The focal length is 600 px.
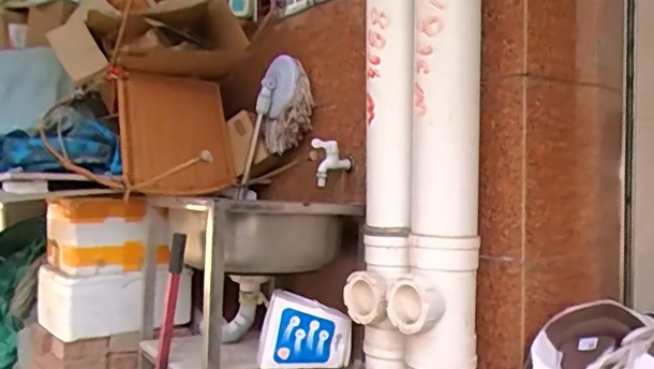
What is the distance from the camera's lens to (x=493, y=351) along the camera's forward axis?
1.02 m

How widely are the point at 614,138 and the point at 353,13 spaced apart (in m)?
0.60

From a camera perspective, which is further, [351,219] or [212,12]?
[212,12]

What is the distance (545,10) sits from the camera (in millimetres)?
1002

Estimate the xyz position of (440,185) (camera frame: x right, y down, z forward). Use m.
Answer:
(0.185, 0.001, 0.982)

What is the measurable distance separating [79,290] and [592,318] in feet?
3.76

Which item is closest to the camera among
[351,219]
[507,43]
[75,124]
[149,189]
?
[507,43]

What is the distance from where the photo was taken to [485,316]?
1.03 metres

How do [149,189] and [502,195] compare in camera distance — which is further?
[149,189]

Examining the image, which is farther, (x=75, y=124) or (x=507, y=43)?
(x=75, y=124)

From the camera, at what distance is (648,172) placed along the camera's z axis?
1.24 meters

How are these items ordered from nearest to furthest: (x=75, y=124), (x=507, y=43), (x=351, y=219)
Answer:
(x=507, y=43), (x=351, y=219), (x=75, y=124)

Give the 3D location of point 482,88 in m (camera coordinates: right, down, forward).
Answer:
(0.268, -0.165, 1.029)

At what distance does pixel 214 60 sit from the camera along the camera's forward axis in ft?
5.10

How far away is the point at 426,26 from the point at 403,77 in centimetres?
12.4

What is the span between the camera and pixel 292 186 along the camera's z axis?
152.3 cm

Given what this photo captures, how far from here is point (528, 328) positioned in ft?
3.24

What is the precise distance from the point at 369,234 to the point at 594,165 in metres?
0.44

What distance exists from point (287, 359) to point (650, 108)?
879mm

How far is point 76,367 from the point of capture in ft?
4.62

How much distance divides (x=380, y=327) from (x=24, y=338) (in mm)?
1103

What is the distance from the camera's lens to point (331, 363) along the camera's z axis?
3.834 feet

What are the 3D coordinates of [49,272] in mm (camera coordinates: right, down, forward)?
(-673, 215, 1457)
